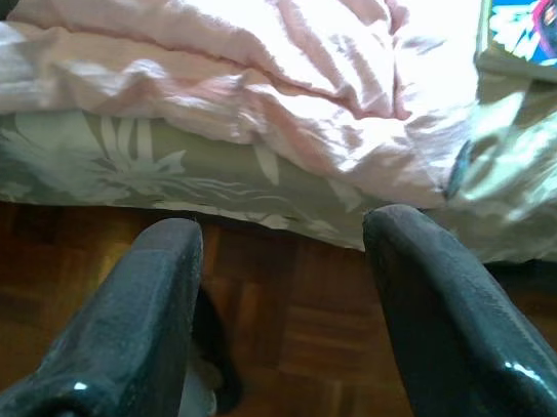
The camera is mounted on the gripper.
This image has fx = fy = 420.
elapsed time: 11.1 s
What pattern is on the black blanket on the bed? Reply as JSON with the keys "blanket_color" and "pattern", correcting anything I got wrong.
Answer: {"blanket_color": "pale pink, not black", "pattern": "none visible, it looks plain"}
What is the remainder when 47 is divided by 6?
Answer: It is 5
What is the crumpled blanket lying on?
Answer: The bed
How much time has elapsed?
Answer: The elapsed time is 11.1 seconds.
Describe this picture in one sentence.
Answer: Two dark gripper fingers reach over a wooden parquet floor toward a bed with a green floral cover, a crumpled pale pink blanket and a colorful item in the top right corner.
Work out how far the point at x=551, y=12 is from the point at x=203, y=162. Report lengths in m.
Answer: 0.250 metres
Tell me which of the point at x=551, y=12 and the point at x=307, y=280 sits nearer to the lens.
Answer: The point at x=551, y=12
